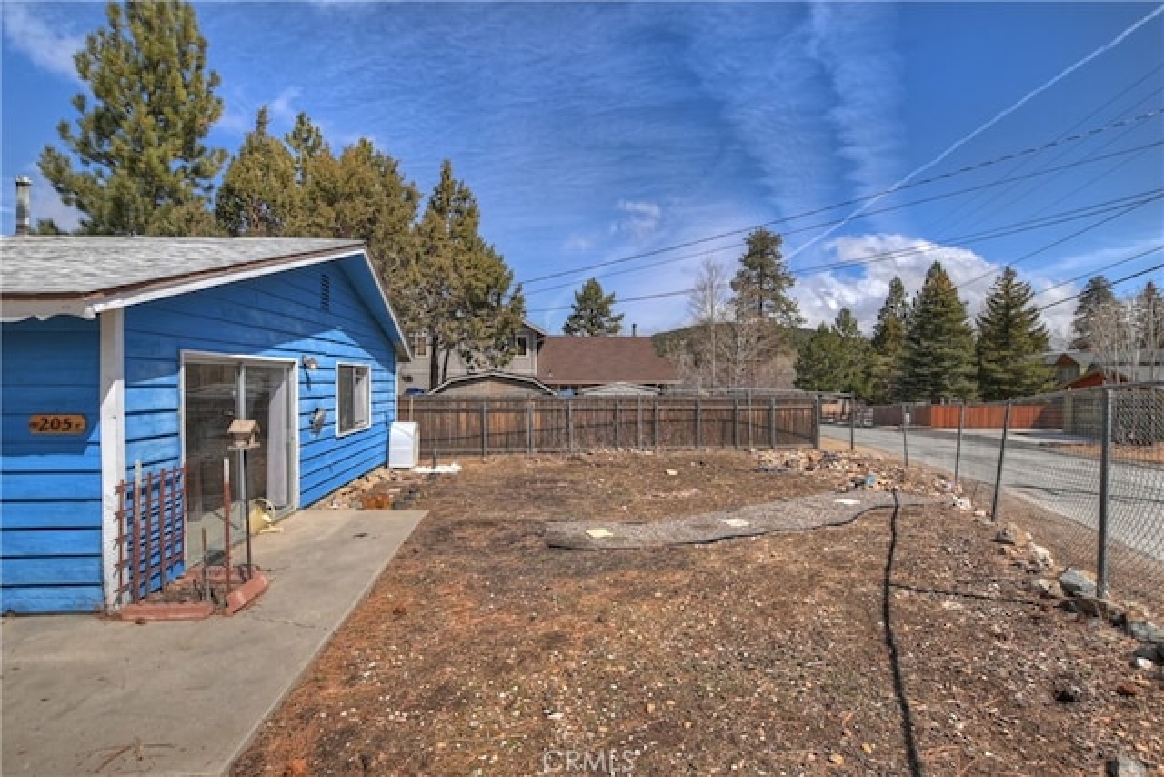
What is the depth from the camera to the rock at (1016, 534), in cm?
616.4
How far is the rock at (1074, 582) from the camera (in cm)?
440.6
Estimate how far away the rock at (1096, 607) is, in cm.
390.3
